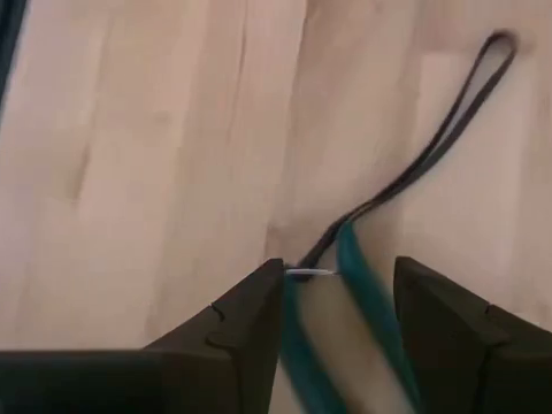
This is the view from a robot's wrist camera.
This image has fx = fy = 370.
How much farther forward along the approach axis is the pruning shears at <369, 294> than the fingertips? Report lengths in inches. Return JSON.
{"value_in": 0.7}
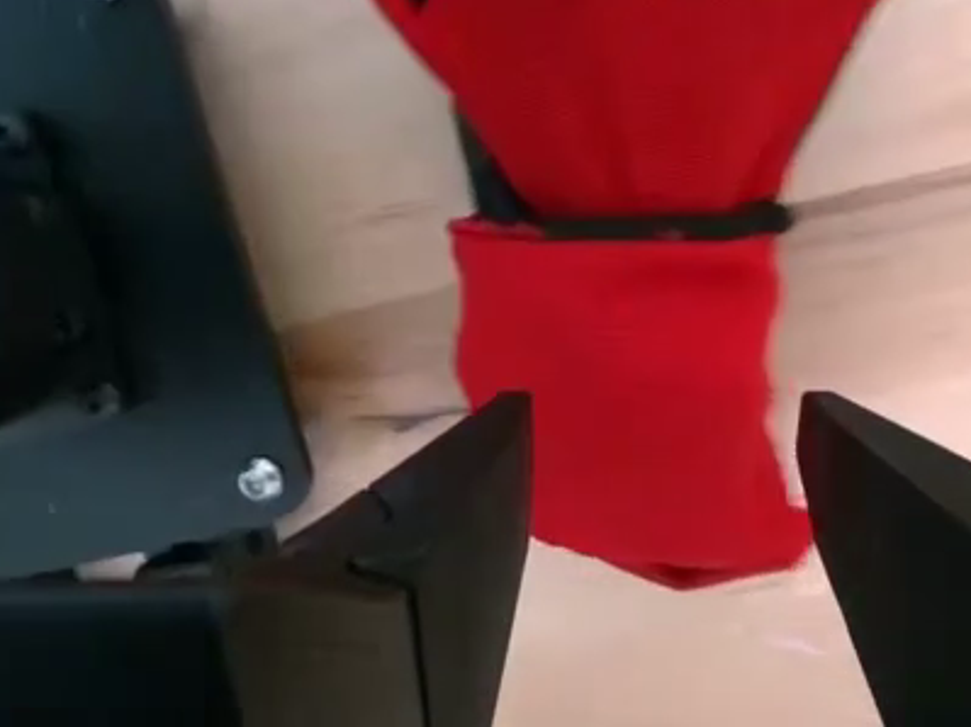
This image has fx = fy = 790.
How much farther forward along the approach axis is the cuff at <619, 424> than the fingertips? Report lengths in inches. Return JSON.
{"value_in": 1.7}
